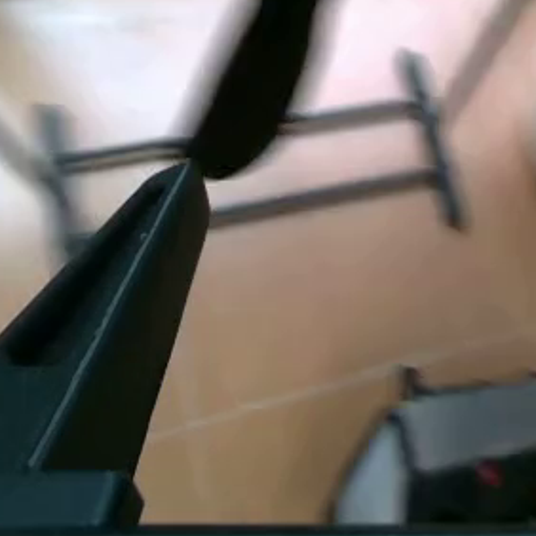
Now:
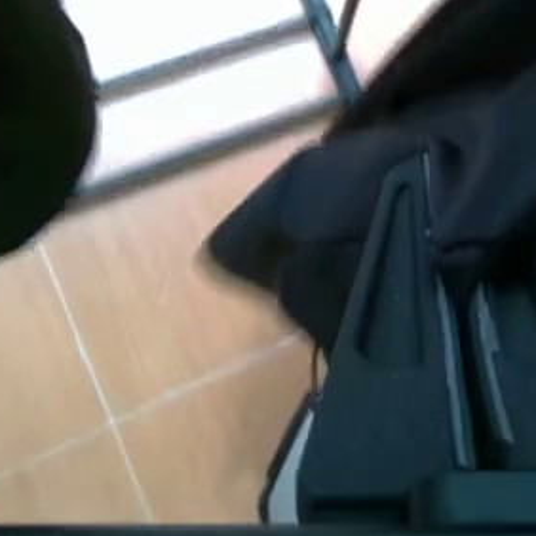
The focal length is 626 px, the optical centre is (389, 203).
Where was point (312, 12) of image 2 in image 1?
[415, 97]
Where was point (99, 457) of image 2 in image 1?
[177, 455]
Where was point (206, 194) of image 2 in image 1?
[306, 235]
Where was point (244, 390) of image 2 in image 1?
[314, 414]
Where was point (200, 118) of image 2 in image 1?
[310, 171]
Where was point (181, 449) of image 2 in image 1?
[250, 461]
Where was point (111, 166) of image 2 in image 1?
[231, 199]
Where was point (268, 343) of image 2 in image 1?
[342, 374]
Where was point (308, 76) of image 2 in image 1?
[405, 149]
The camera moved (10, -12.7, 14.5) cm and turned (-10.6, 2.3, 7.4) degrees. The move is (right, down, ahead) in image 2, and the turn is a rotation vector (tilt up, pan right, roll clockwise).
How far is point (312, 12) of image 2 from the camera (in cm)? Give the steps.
Match in image 1: (415, 97)
Lens distortion: small
With the camera's turn undone = (415, 97) rotated by (10.6, -2.3, -7.4) degrees = (368, -28)
Shift in x = 368 - 312 = 56 px
Pixels from centre = 368 - 389 = -21 px
Depth = (focal length * move right - pixels from centre * move ahead) / shift = (626 * 10 - (-21) * 14.5) / 56 = (6260 - (-304.5)) / 56 = 6564.5 / 56 = 117.2 cm
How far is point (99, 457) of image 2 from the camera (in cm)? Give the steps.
Match in image 1: (177, 455)
Lens distortion: small
With the camera's turn undone = (177, 455) rotated by (10.6, -2.3, -7.4) degrees = (187, 356)
Shift in y = 356 - 457 = -101 px
Pixels from centre = 356 - 203 = 153 px
Depth = (focal length * move down - pixels from centre * move ahead) / shift = (626 * (-12.7) - 153 * 14.5) / (-101) = (-7950.2 - 2218.5) / (-101) = -10168.7 / (-101) = 100.7 cm
